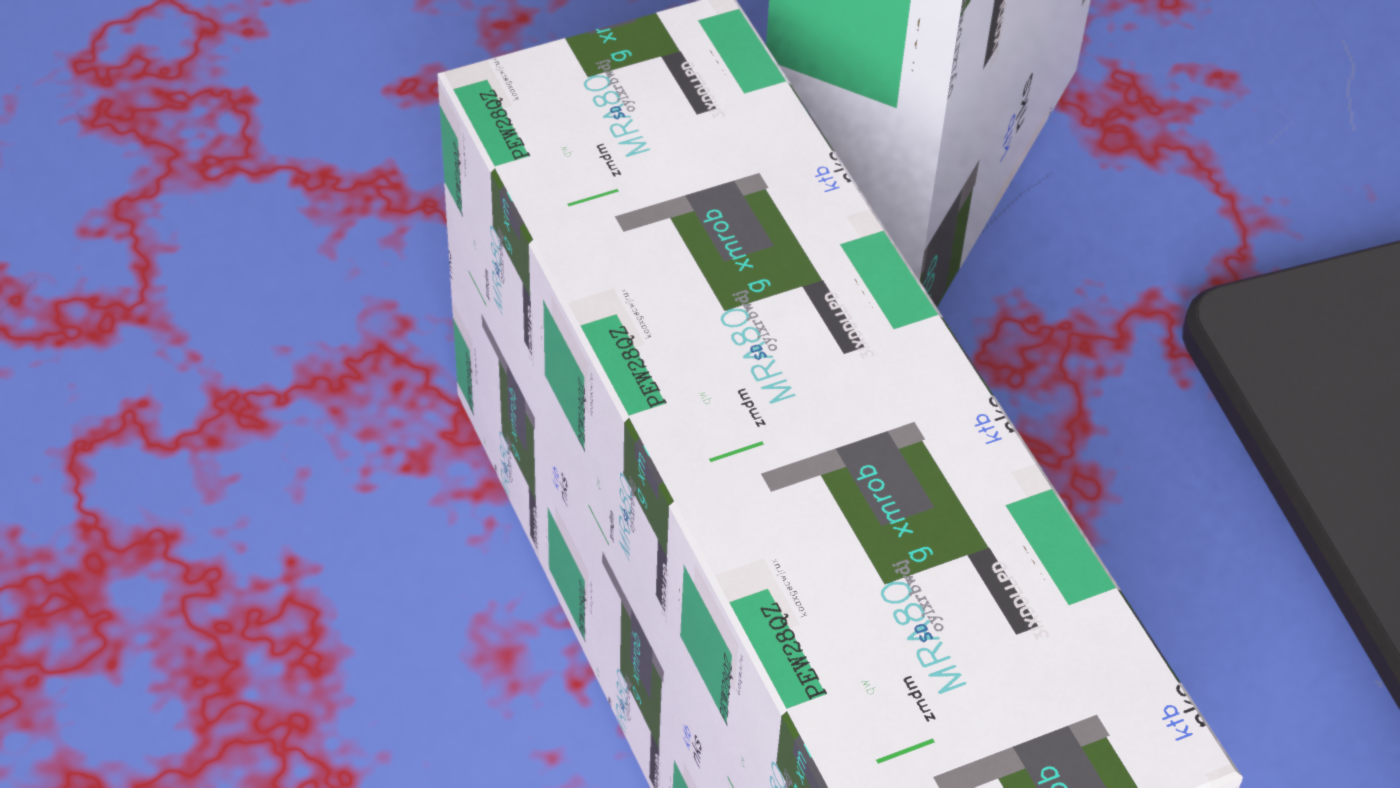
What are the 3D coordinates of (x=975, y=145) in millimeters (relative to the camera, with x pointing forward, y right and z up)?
(486, 52, 47)

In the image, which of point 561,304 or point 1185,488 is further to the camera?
point 1185,488

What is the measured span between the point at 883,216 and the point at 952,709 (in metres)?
0.15

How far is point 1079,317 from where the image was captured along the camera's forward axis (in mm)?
512

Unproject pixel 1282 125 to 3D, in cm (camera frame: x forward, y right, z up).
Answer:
(54.8, 12.4, 5.7)

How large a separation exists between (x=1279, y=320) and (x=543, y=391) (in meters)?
0.16

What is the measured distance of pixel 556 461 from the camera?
432 millimetres

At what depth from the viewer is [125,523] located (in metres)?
0.47

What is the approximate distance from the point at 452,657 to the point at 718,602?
0.10 meters

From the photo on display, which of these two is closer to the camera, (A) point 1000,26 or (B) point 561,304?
(B) point 561,304

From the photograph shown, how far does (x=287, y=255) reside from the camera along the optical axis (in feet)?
1.69

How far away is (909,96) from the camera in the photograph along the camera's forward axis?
0.45 meters

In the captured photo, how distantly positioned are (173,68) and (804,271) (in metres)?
0.20

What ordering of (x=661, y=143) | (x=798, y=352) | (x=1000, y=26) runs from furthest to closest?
(x=1000, y=26)
(x=661, y=143)
(x=798, y=352)

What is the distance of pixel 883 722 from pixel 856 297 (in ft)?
0.25

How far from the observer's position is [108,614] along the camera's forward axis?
461 millimetres

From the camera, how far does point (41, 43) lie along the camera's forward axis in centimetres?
55.1

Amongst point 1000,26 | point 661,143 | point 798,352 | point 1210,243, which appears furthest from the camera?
point 1210,243

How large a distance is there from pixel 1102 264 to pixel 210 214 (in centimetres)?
18.1

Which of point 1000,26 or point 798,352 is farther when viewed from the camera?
point 1000,26

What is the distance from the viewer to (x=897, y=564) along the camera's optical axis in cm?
36.7

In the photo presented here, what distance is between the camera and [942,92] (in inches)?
17.62

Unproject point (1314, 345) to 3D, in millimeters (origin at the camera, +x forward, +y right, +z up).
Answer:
(499, 119, 9)
